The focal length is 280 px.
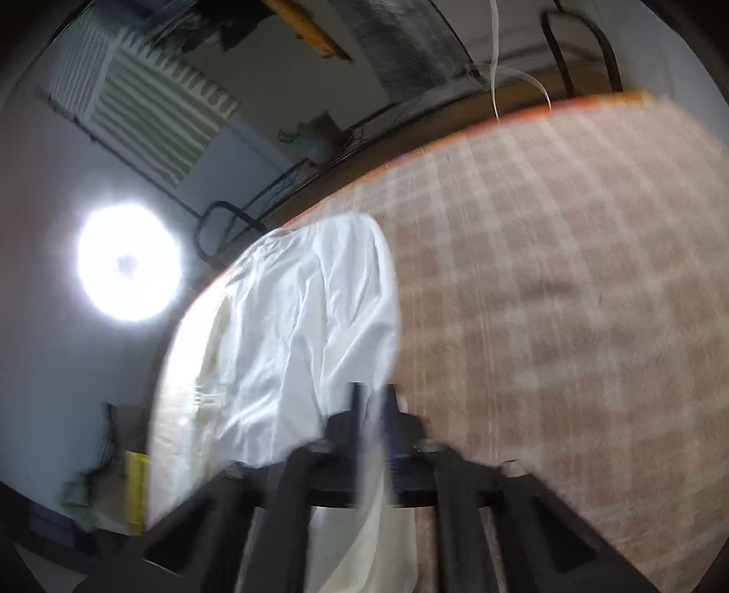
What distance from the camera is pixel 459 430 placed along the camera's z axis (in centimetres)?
12.1

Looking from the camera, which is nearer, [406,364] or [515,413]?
[515,413]

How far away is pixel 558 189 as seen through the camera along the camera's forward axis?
13.9cm

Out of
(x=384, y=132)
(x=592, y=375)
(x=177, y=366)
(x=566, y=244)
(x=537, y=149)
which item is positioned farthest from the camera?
(x=384, y=132)

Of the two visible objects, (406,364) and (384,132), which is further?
(384,132)

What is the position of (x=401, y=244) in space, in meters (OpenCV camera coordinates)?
(0.025, -0.054, 0.201)

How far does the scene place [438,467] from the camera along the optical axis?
0.066 meters

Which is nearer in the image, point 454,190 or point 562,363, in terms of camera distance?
point 562,363

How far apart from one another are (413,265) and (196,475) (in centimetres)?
31.3

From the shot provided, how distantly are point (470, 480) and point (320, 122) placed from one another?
2.626 ft

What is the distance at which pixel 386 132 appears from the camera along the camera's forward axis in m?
0.550

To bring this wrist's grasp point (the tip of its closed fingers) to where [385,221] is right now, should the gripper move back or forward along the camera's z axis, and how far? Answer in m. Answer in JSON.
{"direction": "forward", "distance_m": 0.096}

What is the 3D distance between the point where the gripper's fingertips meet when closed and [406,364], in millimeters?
36

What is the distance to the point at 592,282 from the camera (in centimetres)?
10.8

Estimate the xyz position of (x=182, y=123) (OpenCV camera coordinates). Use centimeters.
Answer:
(-54.7, -57.3, 54.1)

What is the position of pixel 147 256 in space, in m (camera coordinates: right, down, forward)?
(-0.515, -0.143, 0.497)

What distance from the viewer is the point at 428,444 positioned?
0.077 meters

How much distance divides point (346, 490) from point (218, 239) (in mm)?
1201

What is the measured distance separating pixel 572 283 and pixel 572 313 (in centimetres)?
1.7

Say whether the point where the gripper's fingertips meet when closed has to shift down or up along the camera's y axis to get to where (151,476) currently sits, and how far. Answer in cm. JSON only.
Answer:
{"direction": "down", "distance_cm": 29.7}

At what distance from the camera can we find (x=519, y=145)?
0.174m

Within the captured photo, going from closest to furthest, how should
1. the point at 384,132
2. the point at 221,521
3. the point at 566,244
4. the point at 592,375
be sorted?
the point at 221,521 < the point at 592,375 < the point at 566,244 < the point at 384,132

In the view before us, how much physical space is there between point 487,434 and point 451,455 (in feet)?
0.173

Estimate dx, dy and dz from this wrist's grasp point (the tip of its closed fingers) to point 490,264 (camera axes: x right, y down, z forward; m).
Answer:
(0.070, -0.067, 0.020)

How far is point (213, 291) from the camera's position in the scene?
0.463 metres

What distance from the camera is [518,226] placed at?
14.8cm

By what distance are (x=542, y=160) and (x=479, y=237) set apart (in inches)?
3.60
